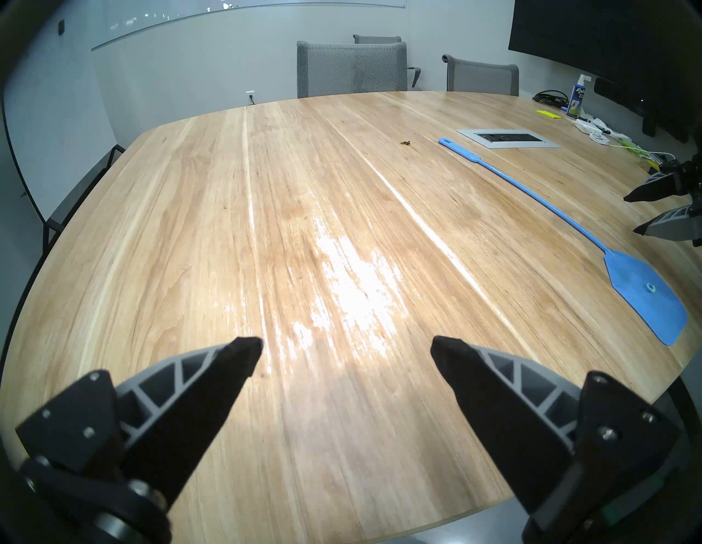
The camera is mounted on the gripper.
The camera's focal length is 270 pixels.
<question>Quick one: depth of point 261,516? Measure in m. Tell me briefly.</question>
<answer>Close to 0.125 metres.</answer>
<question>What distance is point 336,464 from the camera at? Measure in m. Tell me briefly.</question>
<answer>About 0.147 metres from the camera.</answer>
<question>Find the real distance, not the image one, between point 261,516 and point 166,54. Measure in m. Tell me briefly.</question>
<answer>Straight line: 2.831 metres.</answer>
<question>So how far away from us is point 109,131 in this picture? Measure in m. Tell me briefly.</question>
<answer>Somewhere near 1.763 metres.</answer>
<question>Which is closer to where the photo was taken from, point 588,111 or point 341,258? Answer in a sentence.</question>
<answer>Point 341,258 is nearer.</answer>
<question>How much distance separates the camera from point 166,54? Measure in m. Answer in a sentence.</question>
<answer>I'd estimate 1.701 metres.</answer>
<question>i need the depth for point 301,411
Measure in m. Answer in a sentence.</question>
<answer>It's 0.169 metres away.</answer>
